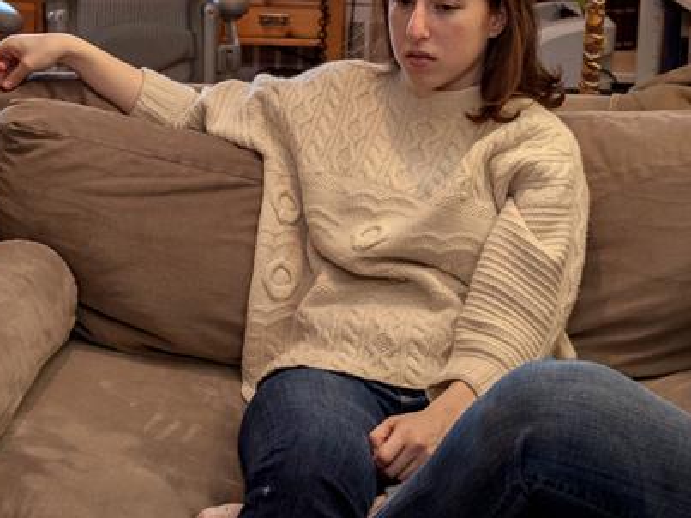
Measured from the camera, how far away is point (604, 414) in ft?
4.91

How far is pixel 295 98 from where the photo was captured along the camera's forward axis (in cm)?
218

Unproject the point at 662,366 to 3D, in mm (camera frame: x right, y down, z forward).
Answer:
(392, 132, 2148)

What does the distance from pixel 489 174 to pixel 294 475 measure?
50cm

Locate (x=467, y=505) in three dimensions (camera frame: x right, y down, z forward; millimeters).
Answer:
(109, 220, 1549)

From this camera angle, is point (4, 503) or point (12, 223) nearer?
point (4, 503)

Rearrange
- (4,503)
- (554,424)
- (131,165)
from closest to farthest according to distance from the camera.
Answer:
(554,424) → (4,503) → (131,165)

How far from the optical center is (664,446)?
58.9 inches

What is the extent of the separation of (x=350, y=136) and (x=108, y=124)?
1.08 ft

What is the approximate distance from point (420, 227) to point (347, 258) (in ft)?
0.32

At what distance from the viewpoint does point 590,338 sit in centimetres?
214

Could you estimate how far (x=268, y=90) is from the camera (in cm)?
223

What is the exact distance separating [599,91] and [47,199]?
1.37m

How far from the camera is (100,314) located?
221 centimetres

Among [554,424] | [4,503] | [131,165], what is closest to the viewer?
[554,424]

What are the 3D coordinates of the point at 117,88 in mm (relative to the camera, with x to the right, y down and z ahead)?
(-307, -230, 2305)

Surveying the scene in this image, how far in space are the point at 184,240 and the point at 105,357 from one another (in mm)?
178

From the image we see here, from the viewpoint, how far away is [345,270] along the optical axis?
6.80 ft

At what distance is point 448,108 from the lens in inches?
82.4

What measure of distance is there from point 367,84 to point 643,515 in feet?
2.71

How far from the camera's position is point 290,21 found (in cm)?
438

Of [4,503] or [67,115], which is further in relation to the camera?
[67,115]

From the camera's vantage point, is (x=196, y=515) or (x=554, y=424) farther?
(x=196, y=515)
